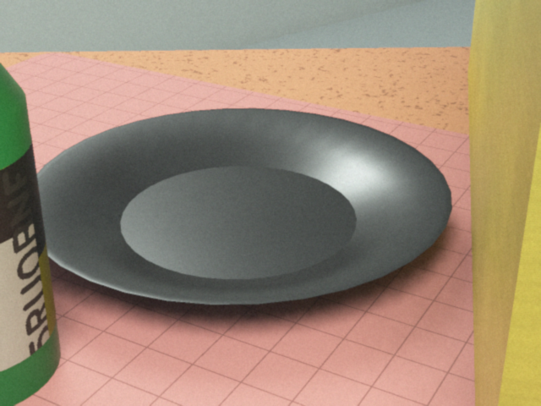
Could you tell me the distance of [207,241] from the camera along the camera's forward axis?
14.50 inches

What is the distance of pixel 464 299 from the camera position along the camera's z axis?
1.106ft

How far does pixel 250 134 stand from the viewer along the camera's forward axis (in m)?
0.447

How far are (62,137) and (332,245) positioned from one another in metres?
0.184

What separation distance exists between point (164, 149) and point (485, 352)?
0.218 m

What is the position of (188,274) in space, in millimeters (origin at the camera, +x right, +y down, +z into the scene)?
(-32, 28, 346)

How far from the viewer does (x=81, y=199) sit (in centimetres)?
38.6

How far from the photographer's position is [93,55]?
0.599 metres

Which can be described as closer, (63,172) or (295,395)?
(295,395)

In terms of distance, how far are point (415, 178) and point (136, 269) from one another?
0.439 feet

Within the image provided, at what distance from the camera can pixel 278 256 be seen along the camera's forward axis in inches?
14.08

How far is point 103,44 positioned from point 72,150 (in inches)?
112.72

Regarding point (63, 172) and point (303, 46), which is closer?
point (63, 172)

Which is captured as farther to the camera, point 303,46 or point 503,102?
point 303,46

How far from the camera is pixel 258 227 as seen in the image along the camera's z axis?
379 millimetres

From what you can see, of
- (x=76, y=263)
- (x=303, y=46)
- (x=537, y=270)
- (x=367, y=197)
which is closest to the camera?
(x=537, y=270)

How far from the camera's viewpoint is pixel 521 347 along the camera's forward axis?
20.7 centimetres

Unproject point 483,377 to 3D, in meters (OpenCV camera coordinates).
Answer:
(0.063, 0.052, 0.264)

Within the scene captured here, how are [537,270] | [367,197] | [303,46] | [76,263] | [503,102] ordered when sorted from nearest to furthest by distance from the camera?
[537,270] < [503,102] < [76,263] < [367,197] < [303,46]

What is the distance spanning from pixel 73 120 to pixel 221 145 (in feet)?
0.340

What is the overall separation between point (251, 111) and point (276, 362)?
0.609ft

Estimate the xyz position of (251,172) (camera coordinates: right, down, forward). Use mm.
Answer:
(-9, -15, 427)

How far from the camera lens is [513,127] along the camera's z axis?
0.238 meters
